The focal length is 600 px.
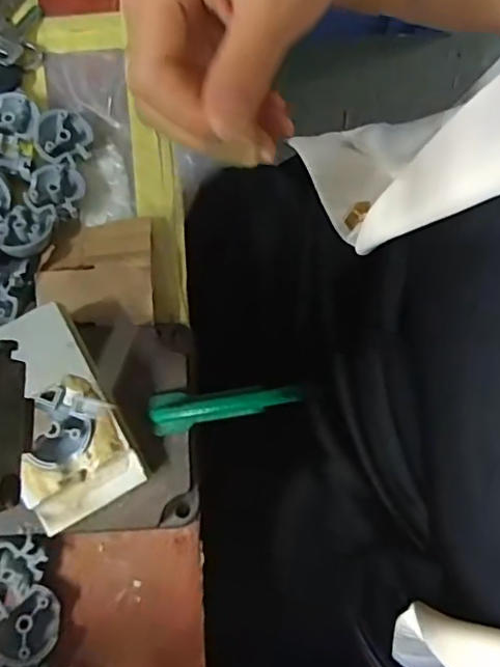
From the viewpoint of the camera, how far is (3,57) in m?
0.391

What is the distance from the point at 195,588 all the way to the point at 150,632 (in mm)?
34

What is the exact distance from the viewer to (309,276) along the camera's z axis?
0.439 metres

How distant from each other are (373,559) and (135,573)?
6.39 inches

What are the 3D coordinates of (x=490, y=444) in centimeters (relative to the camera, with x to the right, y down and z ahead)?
(9.3, 4.1, 24.5)

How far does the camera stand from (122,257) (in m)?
0.366

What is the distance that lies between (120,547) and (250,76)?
0.913 feet

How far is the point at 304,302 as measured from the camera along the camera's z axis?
43.5 cm

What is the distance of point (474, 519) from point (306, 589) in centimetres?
21.6

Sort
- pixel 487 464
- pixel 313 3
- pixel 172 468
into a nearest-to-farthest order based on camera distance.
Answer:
pixel 313 3 → pixel 487 464 → pixel 172 468

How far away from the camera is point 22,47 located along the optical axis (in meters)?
0.399

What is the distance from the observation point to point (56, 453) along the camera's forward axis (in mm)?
312

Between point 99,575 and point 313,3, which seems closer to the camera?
point 313,3

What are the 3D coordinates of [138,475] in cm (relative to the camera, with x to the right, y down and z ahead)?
(-5.9, 7.2, 32.2)

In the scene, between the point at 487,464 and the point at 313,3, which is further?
the point at 487,464

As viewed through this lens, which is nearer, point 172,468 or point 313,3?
point 313,3

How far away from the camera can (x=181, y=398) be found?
336 mm

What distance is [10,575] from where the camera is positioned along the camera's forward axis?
1.125ft

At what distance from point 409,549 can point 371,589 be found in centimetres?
4.1

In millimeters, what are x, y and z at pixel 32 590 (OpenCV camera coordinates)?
(-121, 139, 348)

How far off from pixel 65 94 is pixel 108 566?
309mm

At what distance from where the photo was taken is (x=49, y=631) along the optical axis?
1.131 ft

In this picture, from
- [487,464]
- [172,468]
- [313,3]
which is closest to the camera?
[313,3]
